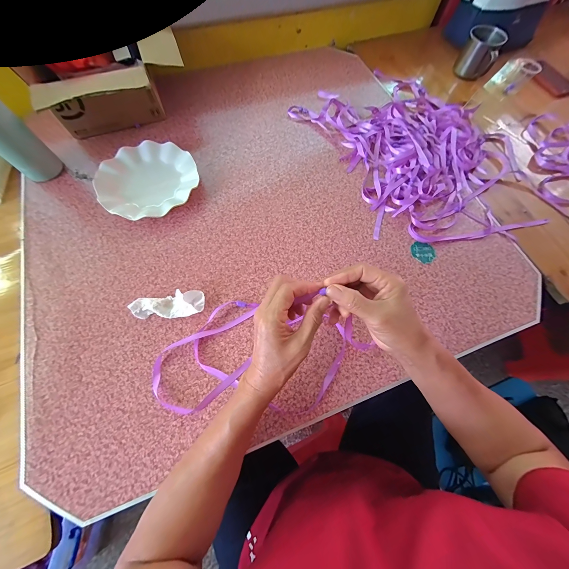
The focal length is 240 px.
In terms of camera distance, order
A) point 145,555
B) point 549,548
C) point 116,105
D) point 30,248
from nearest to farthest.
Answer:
point 549,548 → point 145,555 → point 30,248 → point 116,105

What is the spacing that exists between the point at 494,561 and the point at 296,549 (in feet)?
0.495

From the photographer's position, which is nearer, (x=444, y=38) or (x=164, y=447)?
(x=164, y=447)

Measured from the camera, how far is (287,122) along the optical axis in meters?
0.556

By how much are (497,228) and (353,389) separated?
0.420 meters

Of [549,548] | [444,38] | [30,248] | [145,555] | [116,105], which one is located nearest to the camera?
[549,548]

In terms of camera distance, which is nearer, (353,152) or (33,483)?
(33,483)

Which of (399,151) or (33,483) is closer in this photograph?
(33,483)

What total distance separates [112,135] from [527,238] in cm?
86.4

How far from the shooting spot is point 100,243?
16.58 inches

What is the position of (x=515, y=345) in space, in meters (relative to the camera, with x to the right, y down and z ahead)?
(0.962, 0.254, 0.992)

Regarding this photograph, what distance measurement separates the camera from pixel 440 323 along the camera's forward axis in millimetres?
389

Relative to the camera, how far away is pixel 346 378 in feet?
1.168

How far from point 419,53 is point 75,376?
1.141 metres

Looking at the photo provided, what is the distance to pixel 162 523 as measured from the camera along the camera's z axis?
24.2cm

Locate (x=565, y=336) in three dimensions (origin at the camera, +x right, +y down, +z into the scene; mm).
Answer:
(1069, 198, 908)

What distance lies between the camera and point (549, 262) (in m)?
0.430

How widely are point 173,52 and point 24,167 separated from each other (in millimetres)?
356

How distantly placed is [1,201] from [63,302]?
284mm

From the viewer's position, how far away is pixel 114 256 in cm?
41.3

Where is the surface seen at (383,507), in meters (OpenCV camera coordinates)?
(0.105, 0.236, 0.253)

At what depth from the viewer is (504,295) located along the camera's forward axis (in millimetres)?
406

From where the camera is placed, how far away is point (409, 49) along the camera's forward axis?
0.702 metres
